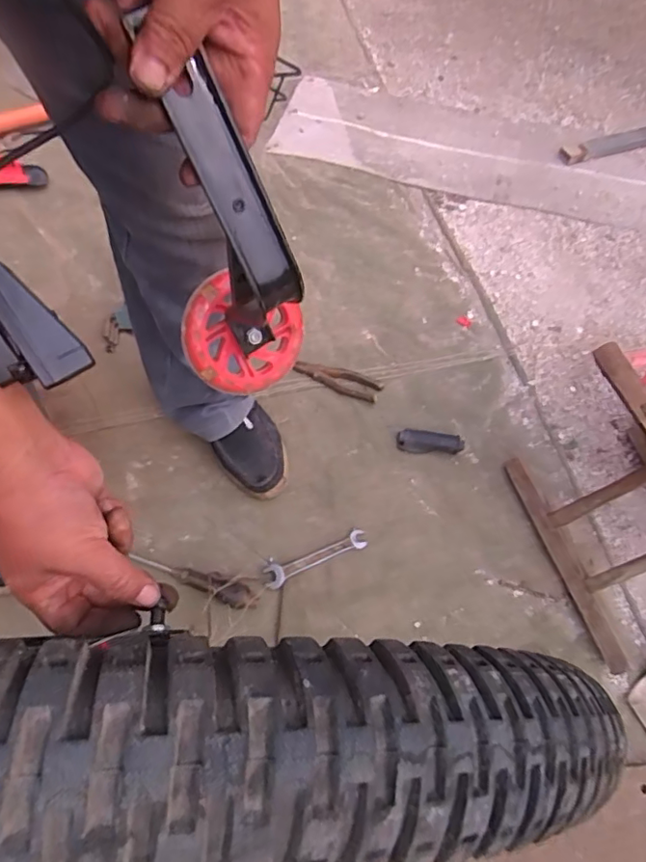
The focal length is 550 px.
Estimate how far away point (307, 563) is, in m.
0.794
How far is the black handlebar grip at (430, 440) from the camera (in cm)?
87.4
